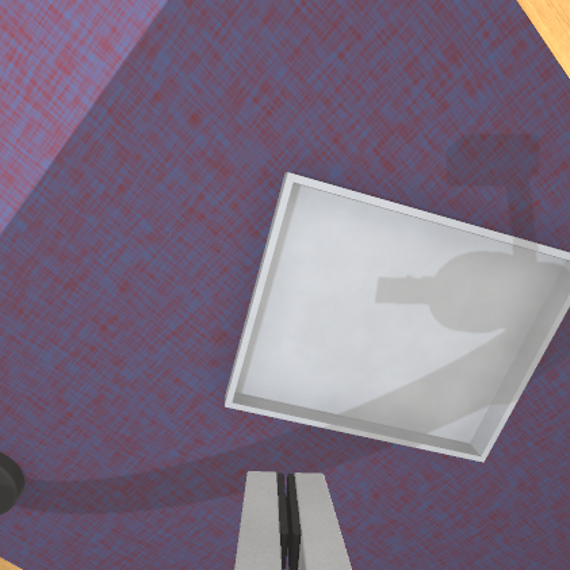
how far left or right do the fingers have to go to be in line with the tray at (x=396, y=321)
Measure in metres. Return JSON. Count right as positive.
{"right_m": 0.138}
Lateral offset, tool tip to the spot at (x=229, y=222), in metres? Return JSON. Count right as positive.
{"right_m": -0.039}
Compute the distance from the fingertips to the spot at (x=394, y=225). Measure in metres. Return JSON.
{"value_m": 0.335}
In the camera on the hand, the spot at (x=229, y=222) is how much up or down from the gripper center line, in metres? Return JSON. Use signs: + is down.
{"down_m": -0.054}
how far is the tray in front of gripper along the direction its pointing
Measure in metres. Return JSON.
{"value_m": 0.308}
